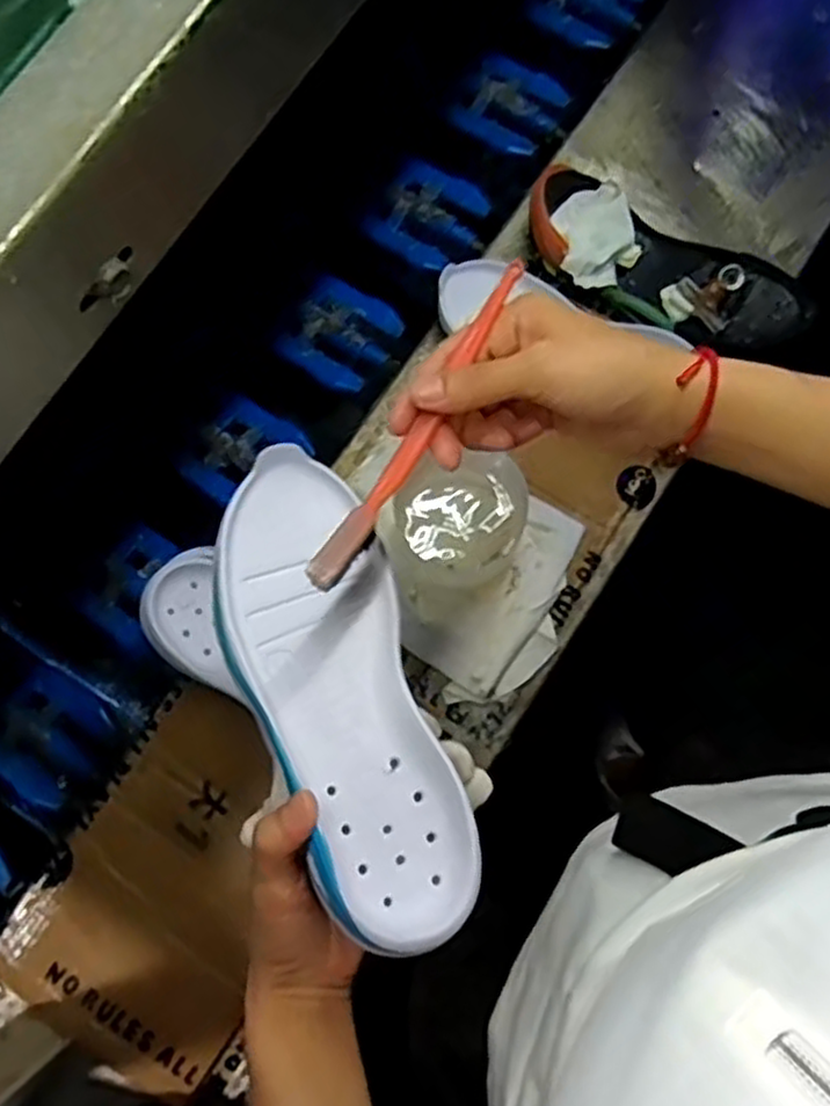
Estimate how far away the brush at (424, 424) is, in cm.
36.1
